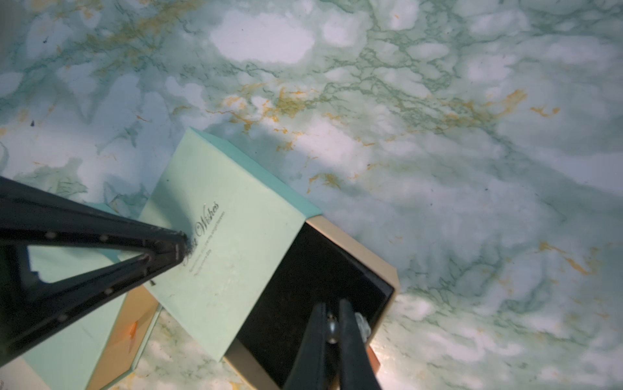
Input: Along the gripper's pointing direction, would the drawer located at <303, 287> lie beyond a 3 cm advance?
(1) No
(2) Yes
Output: (1) No
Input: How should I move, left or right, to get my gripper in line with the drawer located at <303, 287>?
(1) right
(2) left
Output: (2) left
